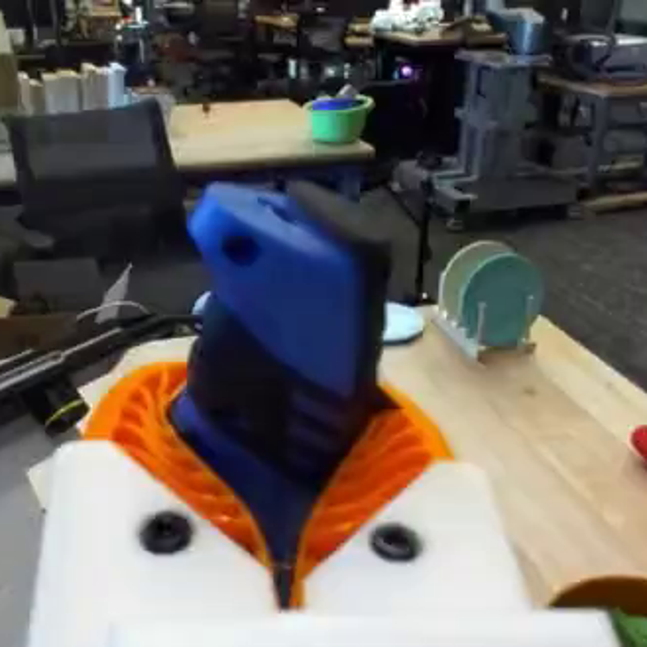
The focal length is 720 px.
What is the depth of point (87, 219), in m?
2.187
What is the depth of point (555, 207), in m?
4.309
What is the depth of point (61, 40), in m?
4.655
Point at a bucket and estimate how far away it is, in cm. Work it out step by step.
Position in the image: (337, 115)
Edges: (312, 122), (365, 119)
Apparent span = sqrt((365 - 312)**2 + (122 - 119)**2) = 53 px
True span ~ 20.3 cm
Depth = focal length * true span / apparent span = 720 * 20.3 / 53 = 275.8 cm
